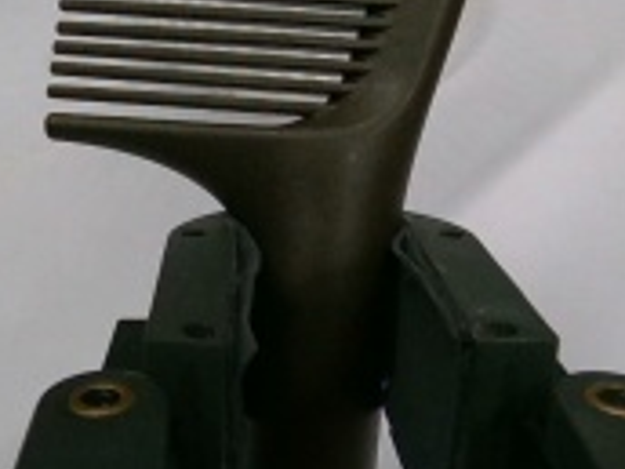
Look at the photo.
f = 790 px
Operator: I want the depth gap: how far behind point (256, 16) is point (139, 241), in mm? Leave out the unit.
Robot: 118
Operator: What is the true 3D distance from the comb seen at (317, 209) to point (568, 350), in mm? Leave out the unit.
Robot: 128
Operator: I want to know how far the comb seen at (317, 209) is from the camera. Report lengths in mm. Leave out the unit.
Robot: 94
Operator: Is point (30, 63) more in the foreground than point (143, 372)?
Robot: No
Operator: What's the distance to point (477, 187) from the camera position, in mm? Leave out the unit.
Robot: 229
